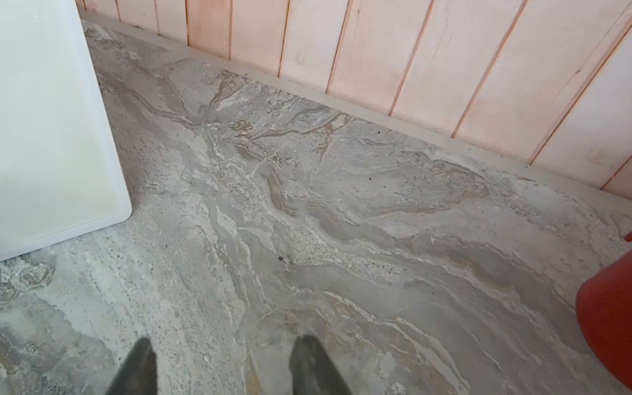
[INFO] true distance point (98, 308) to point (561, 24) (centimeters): 46.2
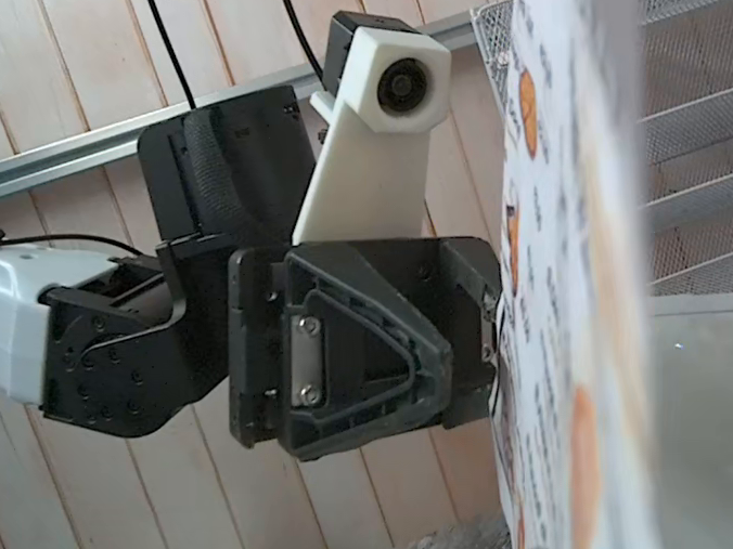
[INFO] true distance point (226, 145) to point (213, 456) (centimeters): 53.0
